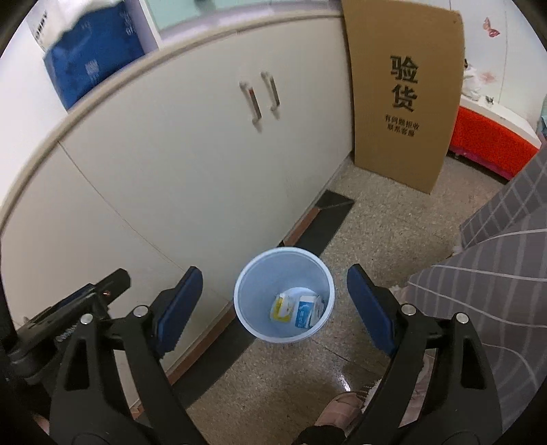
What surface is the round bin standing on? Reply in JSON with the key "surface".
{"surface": "speckled grey floor"}
Depth estimate for the pale blue bin near x=284, y=298, please. In millimeters, please.
Approximately 666 mm
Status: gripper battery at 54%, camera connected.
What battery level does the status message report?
The gripper battery is at 54%.
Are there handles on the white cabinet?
Yes, the white cabinet has handles.
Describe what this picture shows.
A black gripper is held above a round, pale bin with a few small items in it, on a grey floor beside a white cabinet, with a tall brown cardboard box behind.
What's the 3D distance the cream cabinet near x=205, y=164 to the tall cardboard box near x=403, y=92, in millimeters?
Approximately 735 mm
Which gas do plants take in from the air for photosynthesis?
Plants take in carbon dioxide for photosynthesis.
